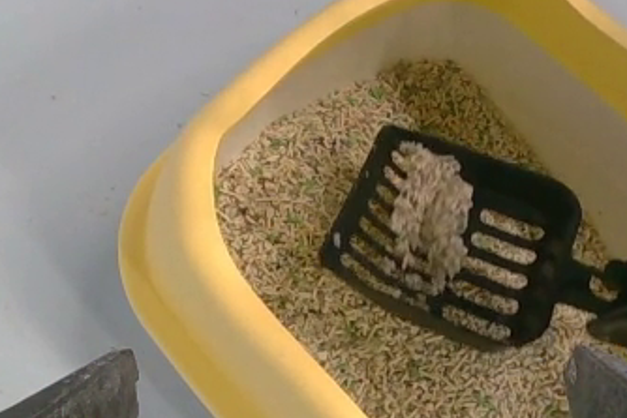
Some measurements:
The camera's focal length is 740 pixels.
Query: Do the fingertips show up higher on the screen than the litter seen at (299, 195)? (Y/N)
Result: N
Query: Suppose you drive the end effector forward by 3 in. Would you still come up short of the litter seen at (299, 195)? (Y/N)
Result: Y
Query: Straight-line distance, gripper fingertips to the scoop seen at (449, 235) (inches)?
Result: 9.1
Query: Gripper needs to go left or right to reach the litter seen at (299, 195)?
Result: left
